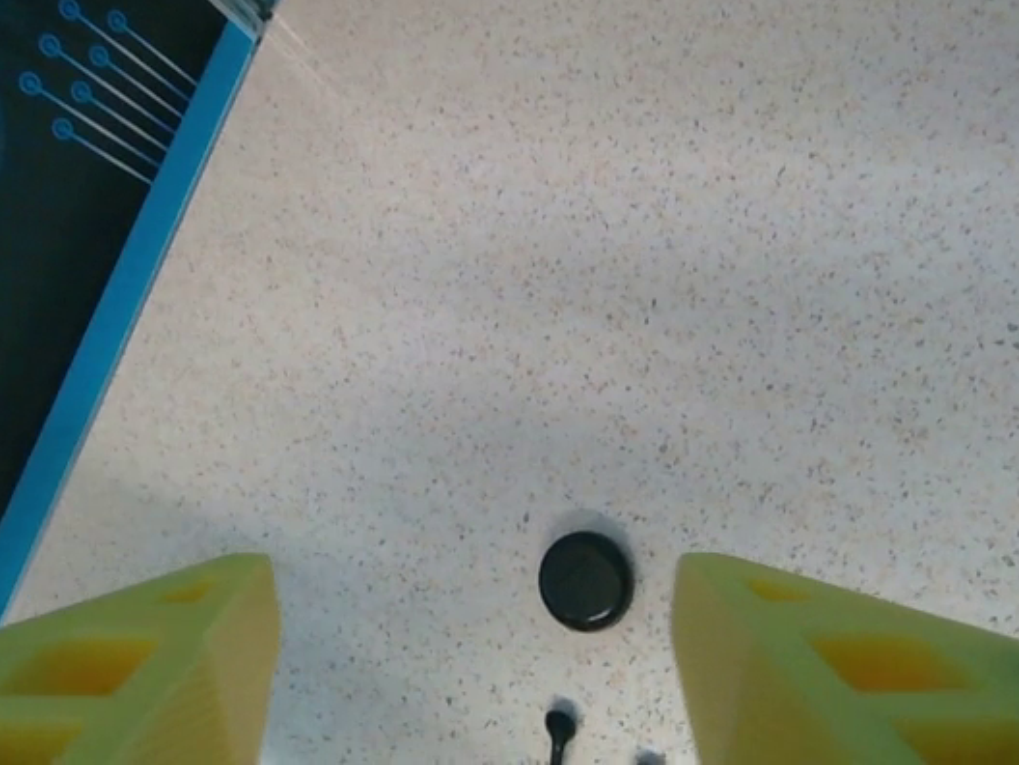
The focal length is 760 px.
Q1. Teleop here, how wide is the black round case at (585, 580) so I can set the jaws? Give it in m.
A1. 0.048 meters

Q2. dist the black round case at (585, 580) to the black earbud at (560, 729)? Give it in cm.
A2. 7.2 centimeters

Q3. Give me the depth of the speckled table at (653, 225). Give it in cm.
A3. 45.3 centimeters

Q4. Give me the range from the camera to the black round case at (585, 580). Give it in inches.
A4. 14.9 inches

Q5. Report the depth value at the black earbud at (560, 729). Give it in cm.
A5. 36.8 centimeters

